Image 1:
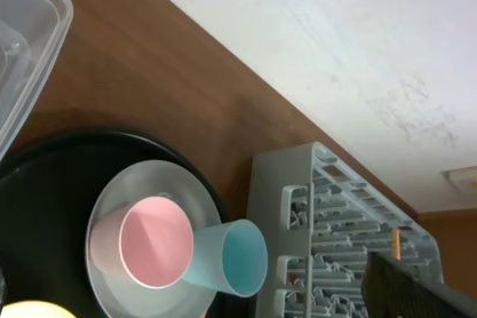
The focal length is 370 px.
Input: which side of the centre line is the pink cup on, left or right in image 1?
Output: Left
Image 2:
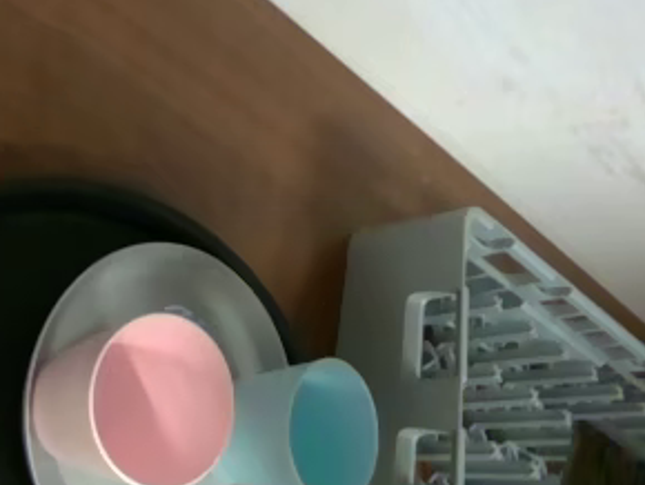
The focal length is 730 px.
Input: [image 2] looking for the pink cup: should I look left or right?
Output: Left
